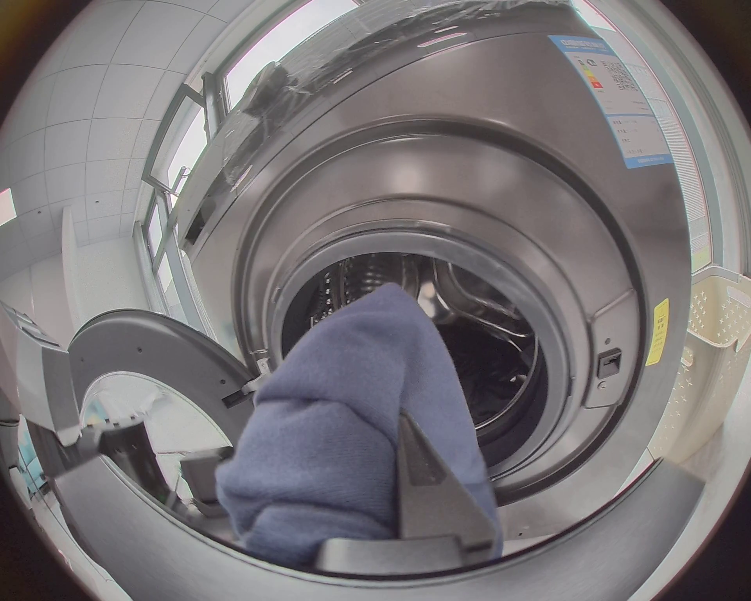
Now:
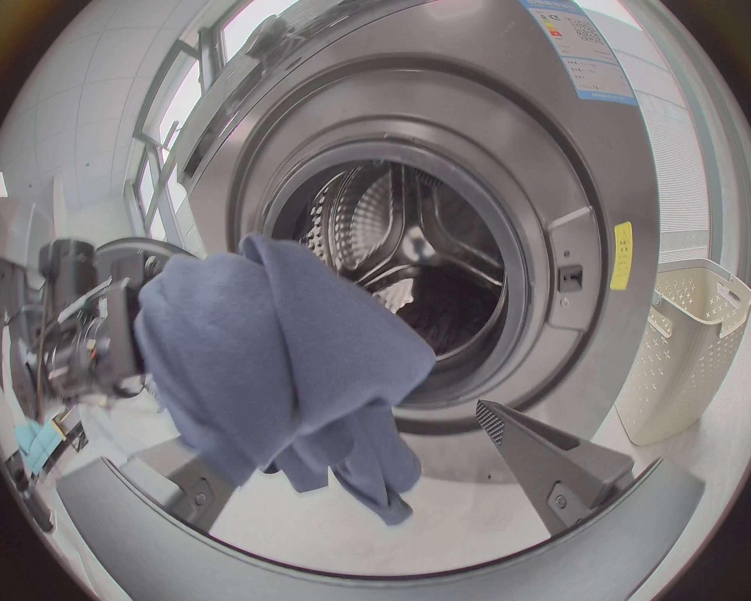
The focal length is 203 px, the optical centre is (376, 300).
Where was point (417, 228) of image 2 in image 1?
[430, 285]
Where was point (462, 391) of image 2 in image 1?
[495, 471]
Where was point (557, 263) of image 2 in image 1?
[597, 351]
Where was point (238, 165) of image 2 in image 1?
[243, 240]
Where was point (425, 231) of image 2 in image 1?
[439, 288]
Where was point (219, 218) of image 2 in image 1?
[225, 292]
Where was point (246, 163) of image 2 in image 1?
[251, 240]
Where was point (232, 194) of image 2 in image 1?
[238, 270]
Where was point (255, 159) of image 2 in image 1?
[261, 236]
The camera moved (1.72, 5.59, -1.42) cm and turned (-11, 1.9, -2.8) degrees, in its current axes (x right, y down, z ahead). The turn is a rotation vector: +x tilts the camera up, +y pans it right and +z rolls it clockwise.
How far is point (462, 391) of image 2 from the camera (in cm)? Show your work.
Same point in image 1: (495, 471)
Lens distortion: too large to triangulate
Depth by eye ≈ 22.2 cm
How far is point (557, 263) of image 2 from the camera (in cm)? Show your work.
Same point in image 1: (597, 351)
Lens distortion: too large to triangulate
Depth by eye ≈ 13.0 cm
